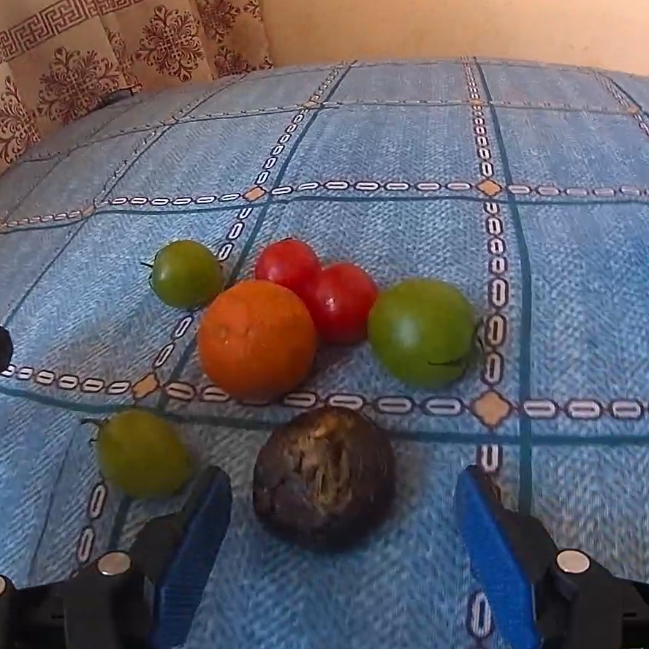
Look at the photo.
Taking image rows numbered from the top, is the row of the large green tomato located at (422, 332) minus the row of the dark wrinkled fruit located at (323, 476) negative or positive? negative
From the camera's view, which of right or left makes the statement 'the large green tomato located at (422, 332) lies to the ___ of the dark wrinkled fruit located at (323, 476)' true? right
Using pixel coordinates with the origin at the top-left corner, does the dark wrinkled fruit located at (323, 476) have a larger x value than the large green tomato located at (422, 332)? no
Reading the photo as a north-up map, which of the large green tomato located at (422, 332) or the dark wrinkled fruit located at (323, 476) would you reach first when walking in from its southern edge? the dark wrinkled fruit
